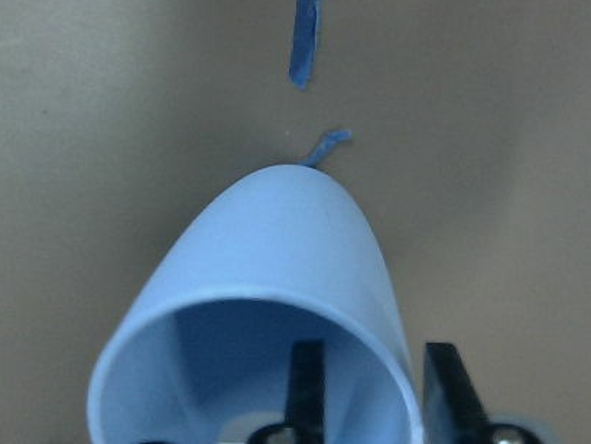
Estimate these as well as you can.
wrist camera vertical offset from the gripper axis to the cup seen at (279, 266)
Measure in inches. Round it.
Up 1 inch
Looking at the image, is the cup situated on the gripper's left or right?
Left
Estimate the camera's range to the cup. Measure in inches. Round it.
6 inches
